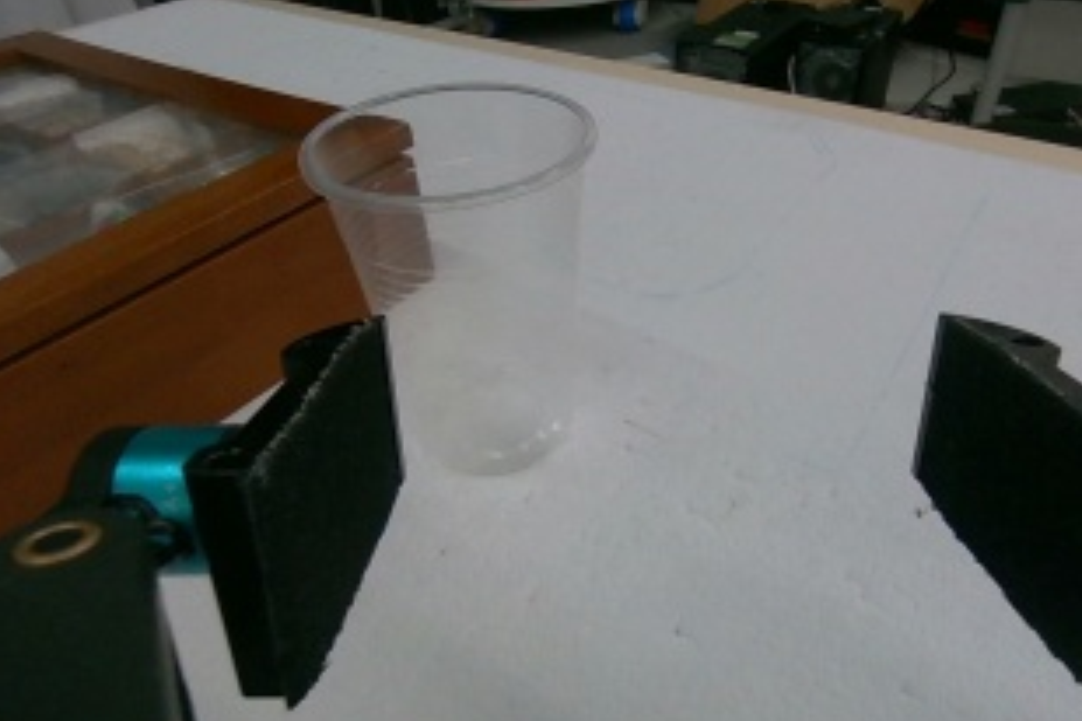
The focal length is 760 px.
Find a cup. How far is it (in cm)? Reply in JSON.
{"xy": [442, 169], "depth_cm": 21.7}
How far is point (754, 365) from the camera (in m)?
0.26
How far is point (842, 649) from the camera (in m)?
0.18
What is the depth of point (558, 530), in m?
0.21
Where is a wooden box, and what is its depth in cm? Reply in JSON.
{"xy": [120, 327], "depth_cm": 20.6}
